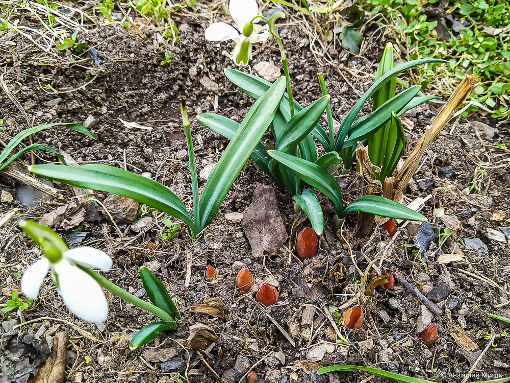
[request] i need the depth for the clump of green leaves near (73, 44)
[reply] The clump of green leaves near (73, 44) sits about 37.7 centimetres away.
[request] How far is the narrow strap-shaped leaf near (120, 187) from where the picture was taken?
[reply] Estimated at 25.3 centimetres.
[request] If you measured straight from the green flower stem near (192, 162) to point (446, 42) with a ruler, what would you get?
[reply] My estimate is 32.3 centimetres.
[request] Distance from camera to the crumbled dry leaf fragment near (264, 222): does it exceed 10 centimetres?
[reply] yes
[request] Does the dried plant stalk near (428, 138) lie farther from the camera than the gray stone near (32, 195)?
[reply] no
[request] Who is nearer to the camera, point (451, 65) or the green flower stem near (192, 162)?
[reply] The green flower stem near (192, 162) is closer to the camera.
